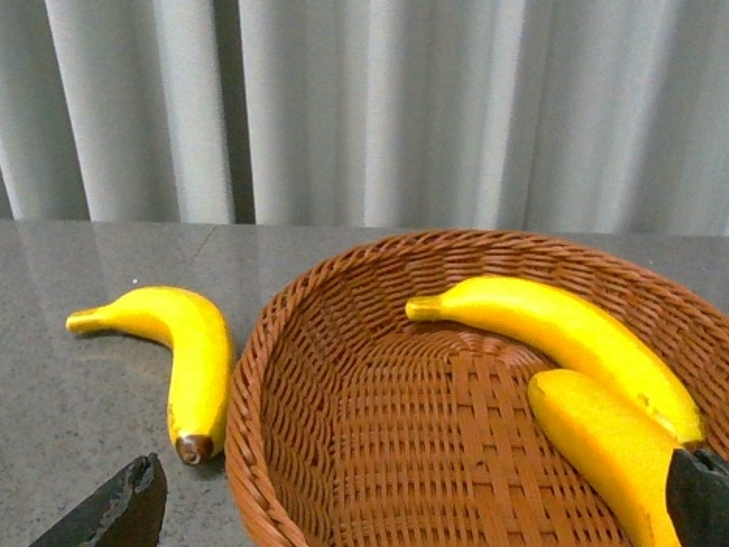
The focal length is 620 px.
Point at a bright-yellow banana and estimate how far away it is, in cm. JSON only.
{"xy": [544, 317], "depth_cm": 38.3}
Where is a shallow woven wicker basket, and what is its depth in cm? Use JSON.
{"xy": [405, 499], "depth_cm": 29.3}
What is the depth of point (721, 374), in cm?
31.9
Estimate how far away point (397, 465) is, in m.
0.314
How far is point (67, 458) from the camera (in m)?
0.332
